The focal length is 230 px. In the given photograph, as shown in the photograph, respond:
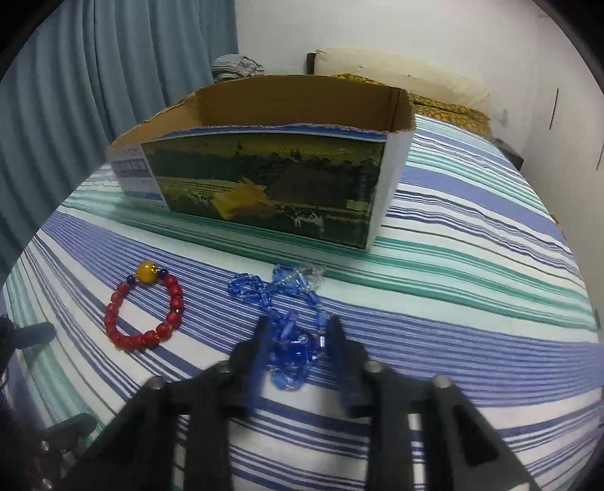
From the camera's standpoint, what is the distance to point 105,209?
226 mm

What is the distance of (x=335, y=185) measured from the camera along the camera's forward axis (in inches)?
5.04

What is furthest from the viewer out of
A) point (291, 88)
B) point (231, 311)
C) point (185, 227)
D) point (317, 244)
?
point (291, 88)

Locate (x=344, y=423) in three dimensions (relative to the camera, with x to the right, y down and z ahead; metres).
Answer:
(0.023, 0.078, 0.090)

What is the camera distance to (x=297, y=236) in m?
0.170

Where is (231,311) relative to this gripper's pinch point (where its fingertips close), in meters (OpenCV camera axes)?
(-0.040, -0.006, 0.005)

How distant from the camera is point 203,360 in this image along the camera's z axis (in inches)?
4.49

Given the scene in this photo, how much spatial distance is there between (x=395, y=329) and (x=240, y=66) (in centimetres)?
236.8

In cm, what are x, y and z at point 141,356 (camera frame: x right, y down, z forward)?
(-9.8, 6.0, 11.3)

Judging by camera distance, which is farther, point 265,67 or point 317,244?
point 265,67

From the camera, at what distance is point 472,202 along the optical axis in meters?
0.196

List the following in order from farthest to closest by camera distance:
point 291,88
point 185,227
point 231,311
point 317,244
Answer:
point 291,88, point 185,227, point 317,244, point 231,311

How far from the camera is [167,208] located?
0.200 metres

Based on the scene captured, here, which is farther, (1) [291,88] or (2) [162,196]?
(1) [291,88]

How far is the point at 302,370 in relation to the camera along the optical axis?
110 millimetres

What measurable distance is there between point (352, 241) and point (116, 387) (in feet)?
0.617

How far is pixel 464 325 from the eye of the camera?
115mm

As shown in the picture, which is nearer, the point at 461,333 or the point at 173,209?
the point at 461,333

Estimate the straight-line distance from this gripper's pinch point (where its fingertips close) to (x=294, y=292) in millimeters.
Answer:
20

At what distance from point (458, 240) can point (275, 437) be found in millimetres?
192

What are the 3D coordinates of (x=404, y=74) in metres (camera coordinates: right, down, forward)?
(0.908, -1.589, 1.335)

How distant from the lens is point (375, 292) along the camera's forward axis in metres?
0.137

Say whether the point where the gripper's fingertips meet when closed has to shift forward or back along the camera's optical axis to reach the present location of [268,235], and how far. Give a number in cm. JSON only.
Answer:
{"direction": "forward", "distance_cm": 4.4}

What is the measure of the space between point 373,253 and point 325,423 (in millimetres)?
114

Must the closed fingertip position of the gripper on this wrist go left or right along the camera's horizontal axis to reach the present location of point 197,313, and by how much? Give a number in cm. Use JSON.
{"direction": "left", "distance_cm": 6.4}

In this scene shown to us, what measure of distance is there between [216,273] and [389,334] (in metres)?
0.117

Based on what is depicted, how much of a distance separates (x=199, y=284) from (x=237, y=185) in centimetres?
7.3
